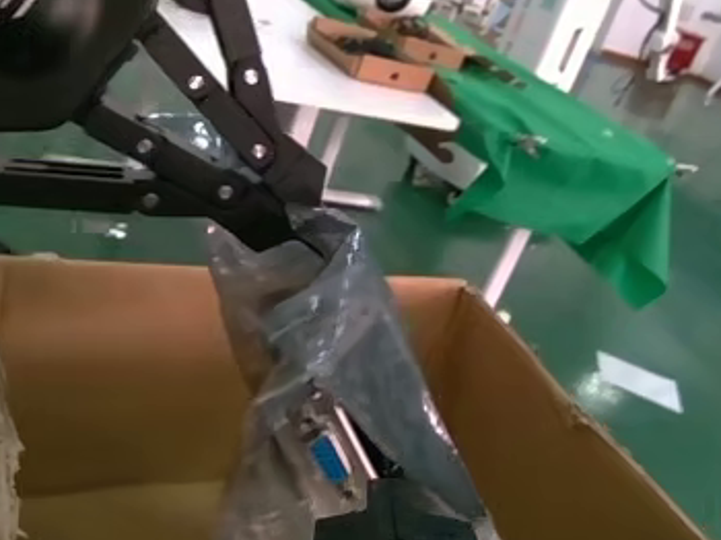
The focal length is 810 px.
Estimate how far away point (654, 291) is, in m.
1.969
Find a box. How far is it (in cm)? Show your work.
Location: (378, 71)
Edges: (310, 22), (423, 91)
Span in the image = sqrt((423 - 310)**2 + (91 - 22)**2) = 132 px
Actual span ~ 29.0 cm
Distance = focal length * actual span / span in the image = 810 * 29.0 / 132 = 178.0 cm
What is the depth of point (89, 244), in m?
2.180
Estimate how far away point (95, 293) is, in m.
0.435
